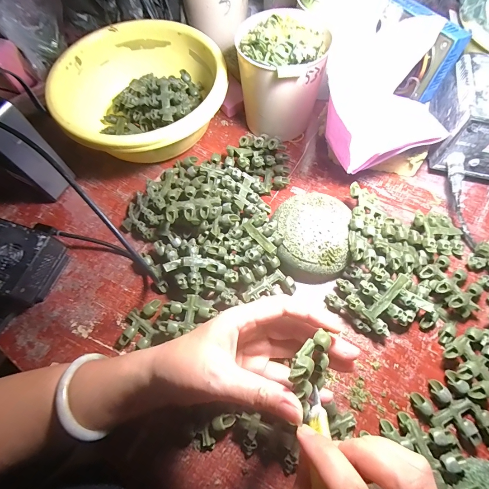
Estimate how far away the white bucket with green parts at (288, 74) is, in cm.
38.7
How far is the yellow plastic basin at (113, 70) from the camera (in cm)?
40.3
